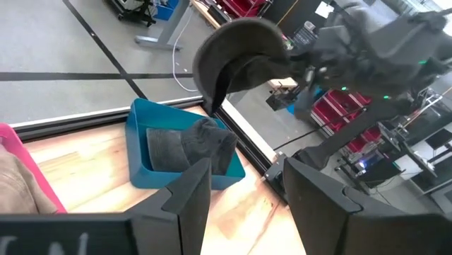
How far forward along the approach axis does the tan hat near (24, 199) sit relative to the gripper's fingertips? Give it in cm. 10.9 cm
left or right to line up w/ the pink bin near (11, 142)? left
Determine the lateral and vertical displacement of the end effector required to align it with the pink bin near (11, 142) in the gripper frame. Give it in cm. left: 29.5 cm, down: 6.2 cm
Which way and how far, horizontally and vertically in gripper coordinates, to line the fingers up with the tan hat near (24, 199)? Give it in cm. left: 23.3 cm, down: 10.1 cm
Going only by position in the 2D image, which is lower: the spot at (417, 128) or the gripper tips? the gripper tips
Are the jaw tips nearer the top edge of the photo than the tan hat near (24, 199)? yes
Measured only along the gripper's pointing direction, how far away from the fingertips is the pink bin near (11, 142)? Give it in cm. 17.6 cm
